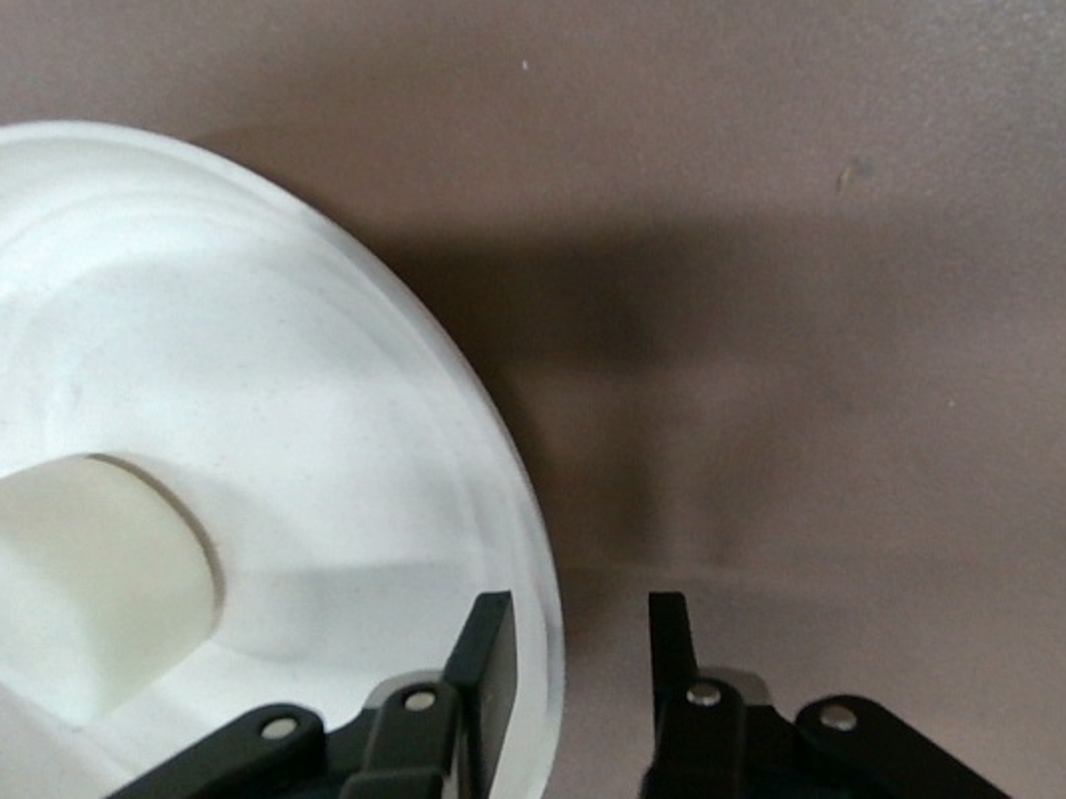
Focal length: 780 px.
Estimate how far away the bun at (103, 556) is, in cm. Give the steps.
True size ≈ 6.1 cm
Edges: (103, 458), (103, 716)
Size in the image = 716 - 458 = 258 px
Depth = focal length * true size / size in the image = 780 * 6.1 / 258 = 18.4 cm
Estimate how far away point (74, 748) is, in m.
0.22
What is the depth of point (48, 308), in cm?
18.8
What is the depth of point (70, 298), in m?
0.18
